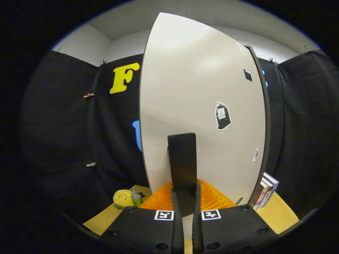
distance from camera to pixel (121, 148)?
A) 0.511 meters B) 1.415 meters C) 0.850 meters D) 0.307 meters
C
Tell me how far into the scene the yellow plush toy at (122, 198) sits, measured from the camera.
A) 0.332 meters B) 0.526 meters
B
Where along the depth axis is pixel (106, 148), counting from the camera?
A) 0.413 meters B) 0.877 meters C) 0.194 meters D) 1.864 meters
B
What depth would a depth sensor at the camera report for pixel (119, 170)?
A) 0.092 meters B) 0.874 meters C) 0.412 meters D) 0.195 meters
B
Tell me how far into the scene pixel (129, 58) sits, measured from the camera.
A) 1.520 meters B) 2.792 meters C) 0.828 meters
C
